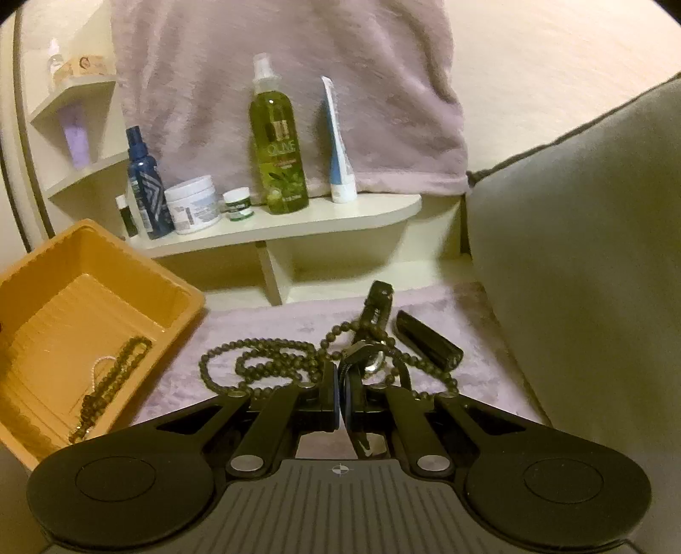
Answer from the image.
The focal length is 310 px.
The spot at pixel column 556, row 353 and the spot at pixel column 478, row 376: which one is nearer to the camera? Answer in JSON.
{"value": "spot at pixel column 556, row 353"}
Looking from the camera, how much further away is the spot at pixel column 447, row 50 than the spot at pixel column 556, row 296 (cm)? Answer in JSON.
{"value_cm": 8.5}
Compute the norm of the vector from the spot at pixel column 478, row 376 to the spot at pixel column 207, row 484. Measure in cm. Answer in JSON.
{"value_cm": 23.3}
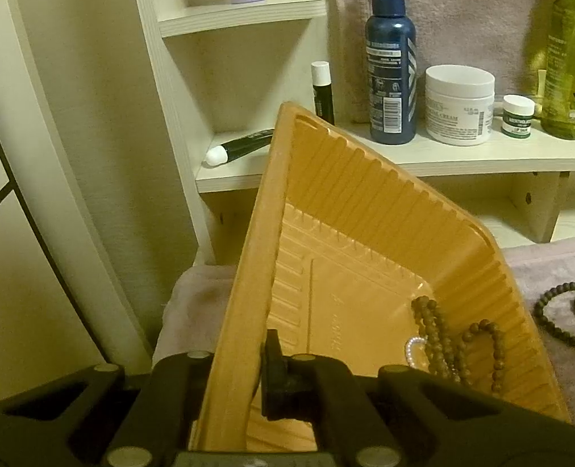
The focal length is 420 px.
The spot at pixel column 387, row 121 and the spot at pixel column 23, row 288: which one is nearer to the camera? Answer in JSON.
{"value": "spot at pixel column 387, row 121"}
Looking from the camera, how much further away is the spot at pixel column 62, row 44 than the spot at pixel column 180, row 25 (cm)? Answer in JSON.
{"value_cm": 8.4}
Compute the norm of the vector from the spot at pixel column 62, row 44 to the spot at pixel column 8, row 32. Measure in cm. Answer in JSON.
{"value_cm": 6.1}
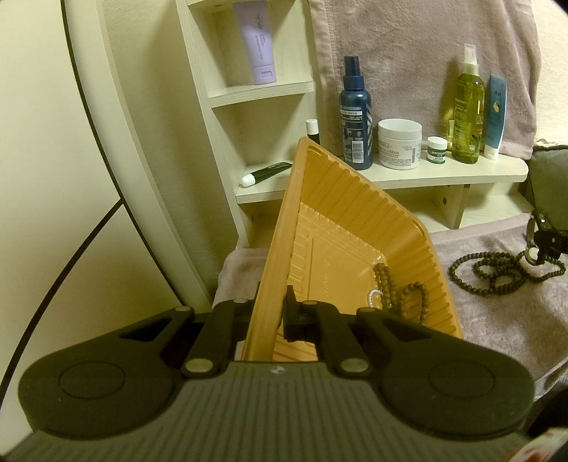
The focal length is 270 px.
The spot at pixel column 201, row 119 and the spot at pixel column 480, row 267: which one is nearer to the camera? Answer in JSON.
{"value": "spot at pixel column 480, row 267"}
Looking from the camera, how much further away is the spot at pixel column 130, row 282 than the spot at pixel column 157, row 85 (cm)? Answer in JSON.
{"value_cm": 7.2}
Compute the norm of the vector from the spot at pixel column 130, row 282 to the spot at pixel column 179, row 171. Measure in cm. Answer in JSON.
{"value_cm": 21.4}
